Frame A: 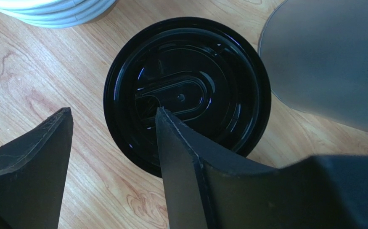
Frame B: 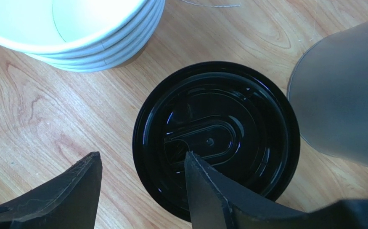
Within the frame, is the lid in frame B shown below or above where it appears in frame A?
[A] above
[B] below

[B]

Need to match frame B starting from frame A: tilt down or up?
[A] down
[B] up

[B]

